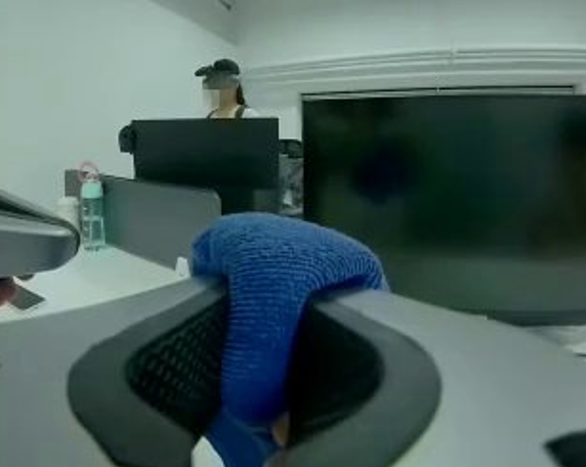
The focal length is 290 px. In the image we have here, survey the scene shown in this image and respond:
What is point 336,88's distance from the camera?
3228mm

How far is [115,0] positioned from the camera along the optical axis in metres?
1.549

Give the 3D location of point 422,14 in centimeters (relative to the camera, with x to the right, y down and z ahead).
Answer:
(152.4, -225.7, 242.9)

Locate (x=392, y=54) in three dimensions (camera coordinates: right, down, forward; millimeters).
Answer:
(1098, -1782, 2550)

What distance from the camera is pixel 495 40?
227.9 centimetres

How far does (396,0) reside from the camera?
96.63 inches

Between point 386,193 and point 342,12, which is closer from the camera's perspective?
point 386,193

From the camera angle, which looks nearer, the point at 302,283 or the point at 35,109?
the point at 302,283

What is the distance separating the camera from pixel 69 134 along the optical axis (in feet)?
5.051

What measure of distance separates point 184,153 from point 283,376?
0.954m

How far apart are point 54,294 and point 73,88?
1.671 metres

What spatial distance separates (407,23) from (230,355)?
356.7cm

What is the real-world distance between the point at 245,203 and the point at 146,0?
2452 millimetres

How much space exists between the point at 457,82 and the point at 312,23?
187.3cm

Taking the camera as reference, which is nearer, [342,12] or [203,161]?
[203,161]

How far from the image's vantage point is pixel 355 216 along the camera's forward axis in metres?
0.483

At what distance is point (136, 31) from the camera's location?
5.962 ft

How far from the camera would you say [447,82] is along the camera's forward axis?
282.7 cm

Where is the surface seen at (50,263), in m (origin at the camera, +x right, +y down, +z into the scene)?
(-0.134, 0.027, 0.138)

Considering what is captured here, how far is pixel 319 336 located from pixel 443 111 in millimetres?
417

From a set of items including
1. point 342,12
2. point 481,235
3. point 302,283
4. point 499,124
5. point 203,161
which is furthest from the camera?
point 342,12

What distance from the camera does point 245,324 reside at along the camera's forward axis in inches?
3.77

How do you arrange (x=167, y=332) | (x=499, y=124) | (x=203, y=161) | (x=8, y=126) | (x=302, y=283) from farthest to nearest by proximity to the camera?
(x=8, y=126) → (x=203, y=161) → (x=499, y=124) → (x=302, y=283) → (x=167, y=332)
